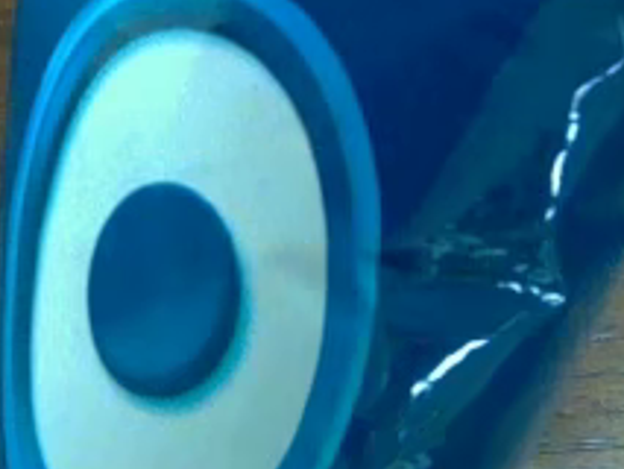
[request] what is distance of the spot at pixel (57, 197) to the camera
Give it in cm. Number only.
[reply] 6.4
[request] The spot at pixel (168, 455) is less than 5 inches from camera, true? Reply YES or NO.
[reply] YES
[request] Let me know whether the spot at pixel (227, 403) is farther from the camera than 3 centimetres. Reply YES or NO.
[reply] YES
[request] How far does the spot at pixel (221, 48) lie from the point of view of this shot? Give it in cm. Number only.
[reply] 6.2
